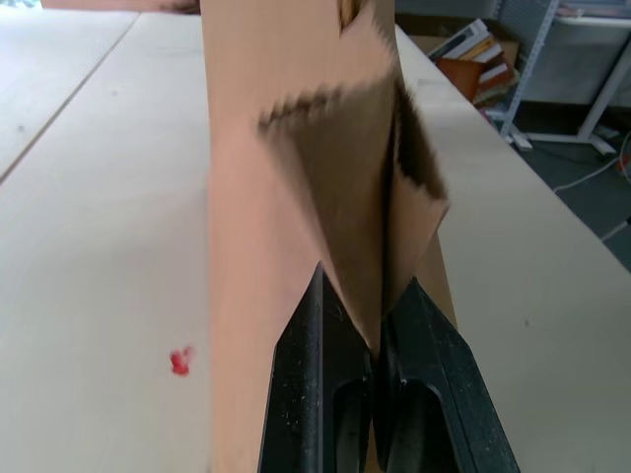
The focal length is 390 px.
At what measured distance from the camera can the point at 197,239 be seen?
8.35 inches

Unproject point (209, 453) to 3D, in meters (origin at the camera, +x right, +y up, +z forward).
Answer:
(-0.037, -0.077, 0.136)

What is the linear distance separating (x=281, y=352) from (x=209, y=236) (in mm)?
160

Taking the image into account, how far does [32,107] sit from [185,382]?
10.75 inches

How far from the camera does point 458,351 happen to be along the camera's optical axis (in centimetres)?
6.5

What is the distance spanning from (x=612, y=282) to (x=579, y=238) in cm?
3.6

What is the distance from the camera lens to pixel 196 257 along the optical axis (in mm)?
202

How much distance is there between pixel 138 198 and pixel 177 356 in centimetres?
11.3

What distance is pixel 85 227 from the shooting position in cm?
21.3

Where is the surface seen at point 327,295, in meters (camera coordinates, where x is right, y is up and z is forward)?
(0.002, -0.011, 0.071)

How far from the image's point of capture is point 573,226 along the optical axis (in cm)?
25.1

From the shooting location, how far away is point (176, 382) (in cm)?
15.3

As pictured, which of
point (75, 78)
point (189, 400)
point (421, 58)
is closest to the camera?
point (189, 400)

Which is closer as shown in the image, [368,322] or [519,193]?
[368,322]

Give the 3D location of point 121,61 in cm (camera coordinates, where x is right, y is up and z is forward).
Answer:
(-19.2, 17.4, 38.4)

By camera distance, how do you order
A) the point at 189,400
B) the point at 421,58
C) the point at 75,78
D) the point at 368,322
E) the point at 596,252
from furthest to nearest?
the point at 421,58 > the point at 75,78 > the point at 596,252 > the point at 189,400 > the point at 368,322

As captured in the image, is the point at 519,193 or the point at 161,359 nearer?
the point at 161,359

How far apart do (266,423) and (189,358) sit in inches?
4.61

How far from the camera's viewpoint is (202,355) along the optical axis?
163 mm

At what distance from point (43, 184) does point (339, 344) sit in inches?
9.75

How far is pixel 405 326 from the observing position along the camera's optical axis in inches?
2.62

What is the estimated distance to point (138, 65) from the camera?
0.380 m

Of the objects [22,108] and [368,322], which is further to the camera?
[22,108]
